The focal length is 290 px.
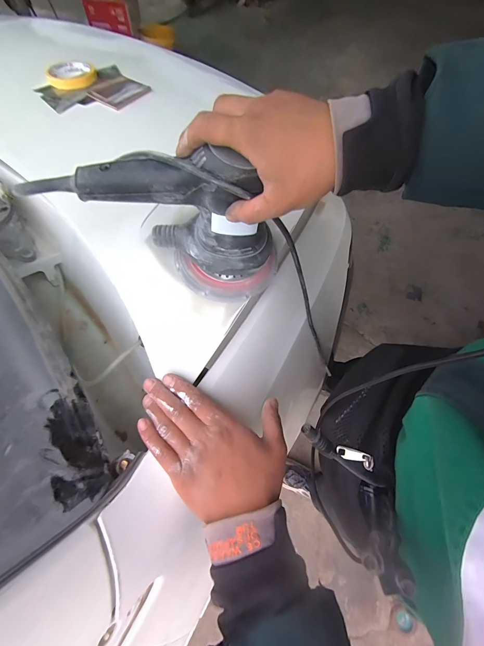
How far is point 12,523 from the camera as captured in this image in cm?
22.9

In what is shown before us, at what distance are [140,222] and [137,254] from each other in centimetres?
4.9

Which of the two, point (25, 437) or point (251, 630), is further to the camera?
point (25, 437)

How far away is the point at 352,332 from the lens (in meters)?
1.44

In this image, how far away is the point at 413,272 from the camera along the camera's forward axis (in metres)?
1.89

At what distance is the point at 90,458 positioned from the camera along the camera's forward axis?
29.0 cm

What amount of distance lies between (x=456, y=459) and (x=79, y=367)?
1.654ft

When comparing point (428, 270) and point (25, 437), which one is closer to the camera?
point (25, 437)

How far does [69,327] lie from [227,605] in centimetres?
48.4

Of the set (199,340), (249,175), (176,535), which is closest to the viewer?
(249,175)

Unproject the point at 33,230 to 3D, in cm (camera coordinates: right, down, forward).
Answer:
(-41.5, -18.5, 57.9)

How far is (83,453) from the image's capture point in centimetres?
28.9

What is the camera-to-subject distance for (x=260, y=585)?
0.22 meters

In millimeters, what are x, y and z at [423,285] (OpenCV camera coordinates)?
(1026, -210, 1643)

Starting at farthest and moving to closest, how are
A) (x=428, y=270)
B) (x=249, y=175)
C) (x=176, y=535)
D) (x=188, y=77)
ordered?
1. (x=428, y=270)
2. (x=188, y=77)
3. (x=176, y=535)
4. (x=249, y=175)

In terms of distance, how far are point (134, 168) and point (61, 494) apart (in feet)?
1.01

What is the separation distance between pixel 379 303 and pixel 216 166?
1.47 m

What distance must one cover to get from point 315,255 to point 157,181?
404 mm

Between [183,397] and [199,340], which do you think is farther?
[199,340]

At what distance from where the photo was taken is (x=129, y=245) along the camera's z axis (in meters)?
0.41

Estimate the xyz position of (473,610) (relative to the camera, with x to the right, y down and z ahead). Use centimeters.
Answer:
(10.9, 13.5, 13.7)

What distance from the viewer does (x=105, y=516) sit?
0.827ft

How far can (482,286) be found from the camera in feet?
6.11
